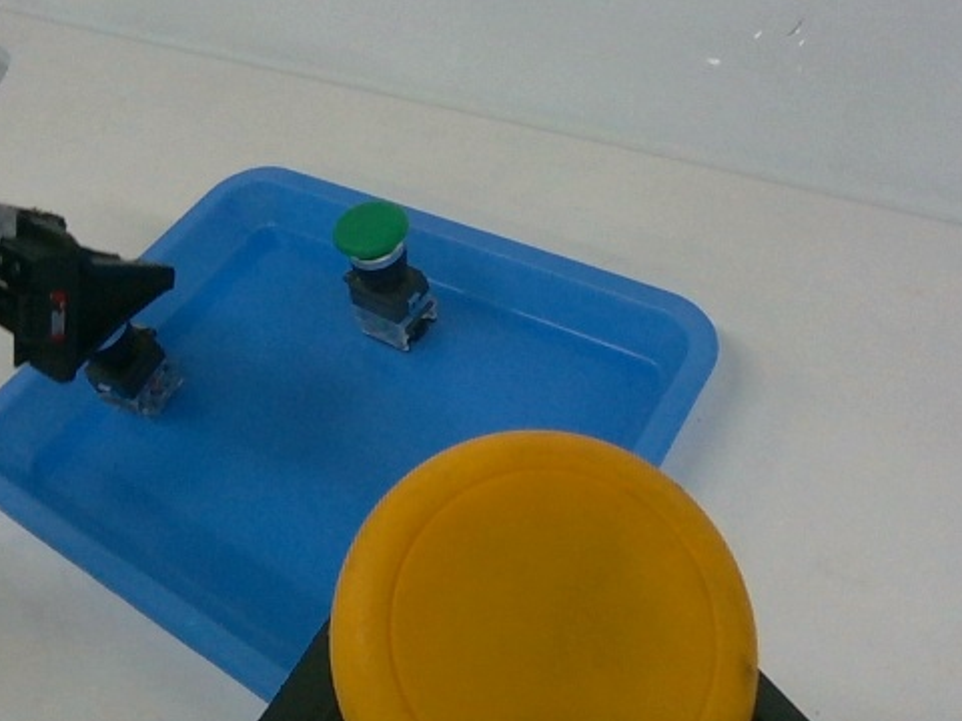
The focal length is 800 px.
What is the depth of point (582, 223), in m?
0.479
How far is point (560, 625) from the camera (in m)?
0.070
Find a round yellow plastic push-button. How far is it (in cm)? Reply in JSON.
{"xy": [548, 659], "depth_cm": 6.9}
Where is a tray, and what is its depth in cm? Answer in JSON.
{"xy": [217, 509], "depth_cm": 39.9}
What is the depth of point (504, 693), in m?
0.068
